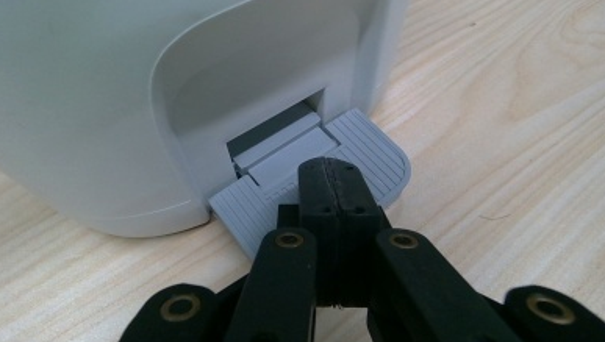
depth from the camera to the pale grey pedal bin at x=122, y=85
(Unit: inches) Looks like 2.5 in.
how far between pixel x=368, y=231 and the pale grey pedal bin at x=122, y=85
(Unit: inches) I get 2.3 in.
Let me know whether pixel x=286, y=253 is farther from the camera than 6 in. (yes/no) No.
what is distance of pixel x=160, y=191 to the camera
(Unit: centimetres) Somewhere near 9.7 cm.
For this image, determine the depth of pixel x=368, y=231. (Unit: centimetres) 7.8 cm from the camera.
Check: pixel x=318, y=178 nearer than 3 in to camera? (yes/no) No.
